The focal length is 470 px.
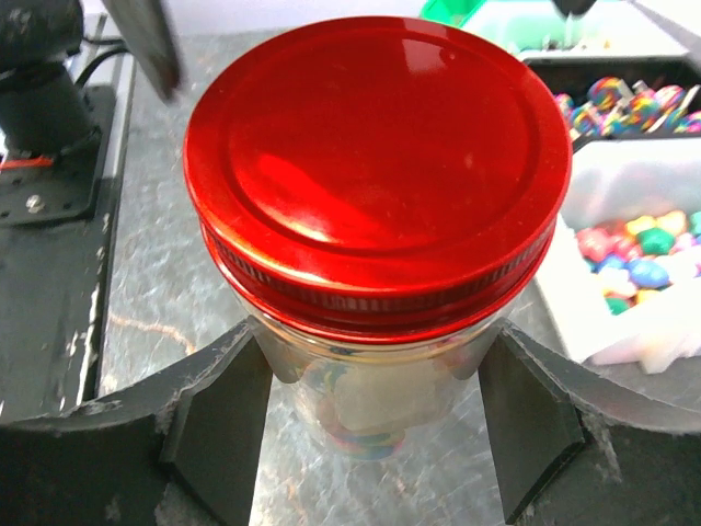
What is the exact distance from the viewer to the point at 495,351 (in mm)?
120

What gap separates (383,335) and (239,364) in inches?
1.97

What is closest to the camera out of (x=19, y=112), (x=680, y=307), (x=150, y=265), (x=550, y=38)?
(x=680, y=307)

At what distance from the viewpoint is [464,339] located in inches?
3.18

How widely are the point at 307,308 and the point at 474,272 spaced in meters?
0.024

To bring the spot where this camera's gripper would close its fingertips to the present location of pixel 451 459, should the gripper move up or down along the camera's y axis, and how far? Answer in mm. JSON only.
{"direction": "down", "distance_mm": 80}

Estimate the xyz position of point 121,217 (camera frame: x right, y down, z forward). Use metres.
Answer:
(-0.168, -0.034, 0.360)

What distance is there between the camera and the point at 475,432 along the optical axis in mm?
240

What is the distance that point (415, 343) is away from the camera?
0.070m

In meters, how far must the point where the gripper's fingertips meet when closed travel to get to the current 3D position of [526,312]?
0.175

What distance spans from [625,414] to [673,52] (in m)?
0.423

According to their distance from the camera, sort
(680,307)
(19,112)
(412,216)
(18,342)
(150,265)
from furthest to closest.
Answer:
(19,112), (150,265), (18,342), (680,307), (412,216)

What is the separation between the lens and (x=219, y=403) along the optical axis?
3.73 inches

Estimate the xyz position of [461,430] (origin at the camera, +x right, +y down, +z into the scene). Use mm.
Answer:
(58, 87, 241)

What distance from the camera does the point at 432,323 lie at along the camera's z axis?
68 millimetres

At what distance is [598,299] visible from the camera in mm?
241

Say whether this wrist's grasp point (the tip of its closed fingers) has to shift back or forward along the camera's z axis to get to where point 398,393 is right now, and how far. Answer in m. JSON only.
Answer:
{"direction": "back", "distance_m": 0.054}

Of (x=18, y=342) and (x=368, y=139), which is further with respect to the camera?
(x=18, y=342)

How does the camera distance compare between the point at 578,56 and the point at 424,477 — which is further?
the point at 578,56

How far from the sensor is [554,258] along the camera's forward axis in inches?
10.65

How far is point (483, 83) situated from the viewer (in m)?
0.079

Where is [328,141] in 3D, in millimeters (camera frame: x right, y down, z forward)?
(-3, -19, 73)

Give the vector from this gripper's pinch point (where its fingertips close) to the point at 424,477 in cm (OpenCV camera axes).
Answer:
(2.7, 8.6, 7.7)

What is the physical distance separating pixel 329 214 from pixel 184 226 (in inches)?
12.17

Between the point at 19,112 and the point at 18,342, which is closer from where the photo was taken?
the point at 18,342

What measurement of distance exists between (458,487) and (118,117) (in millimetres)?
427

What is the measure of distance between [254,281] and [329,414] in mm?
53
